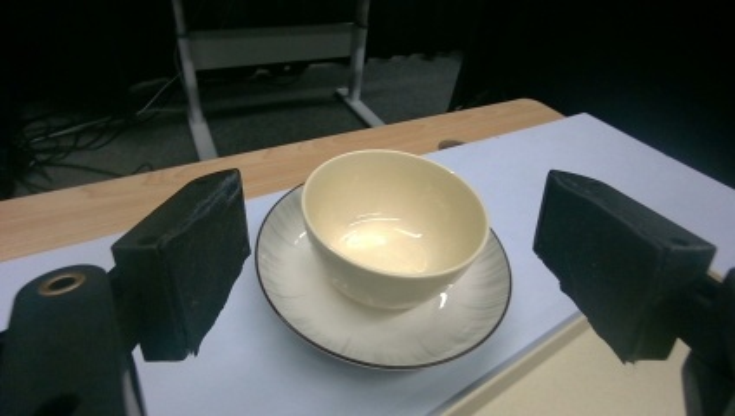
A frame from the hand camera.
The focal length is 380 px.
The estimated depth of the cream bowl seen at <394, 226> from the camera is 0.306 meters.
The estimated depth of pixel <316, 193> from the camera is 0.257 meters.
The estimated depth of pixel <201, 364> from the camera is 0.220 meters.
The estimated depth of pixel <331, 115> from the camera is 1.845 meters.
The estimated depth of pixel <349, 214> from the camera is 0.296 meters.
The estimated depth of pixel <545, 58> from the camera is 1.015 meters.
